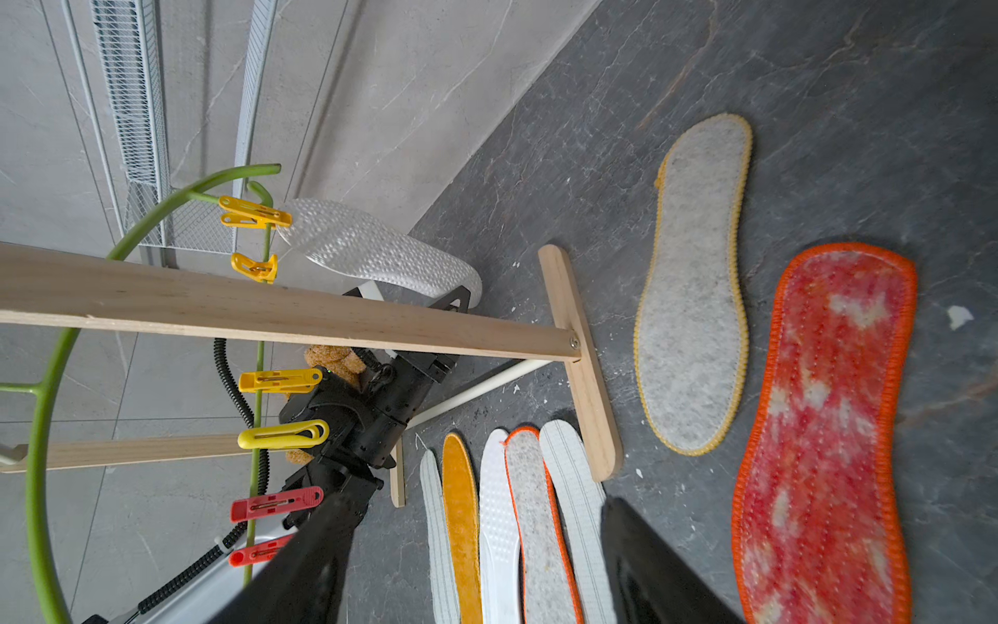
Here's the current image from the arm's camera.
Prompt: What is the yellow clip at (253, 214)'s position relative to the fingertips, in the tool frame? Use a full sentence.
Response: Along the gripper's own axes, the yellow clip at (253, 214) is offset from the fingertips by 21.0 centimeters left, 2.0 centimeters up and 25.8 centimeters forward.

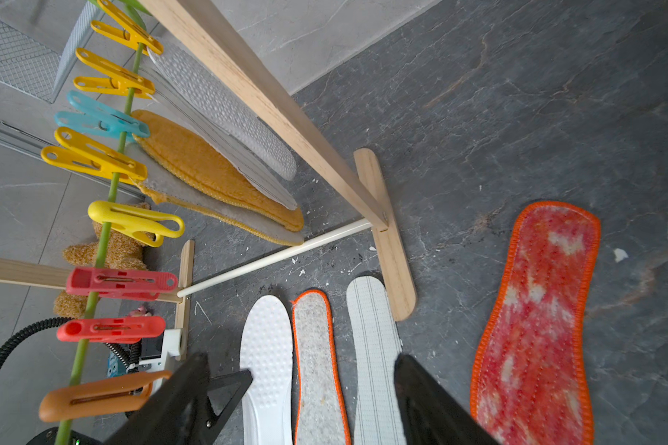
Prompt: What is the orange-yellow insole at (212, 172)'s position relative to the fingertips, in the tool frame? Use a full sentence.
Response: Along the gripper's own axes, the orange-yellow insole at (212, 172) is offset from the fingertips by 9.3 centimeters left, 1.8 centimeters up and 17.8 centimeters forward.

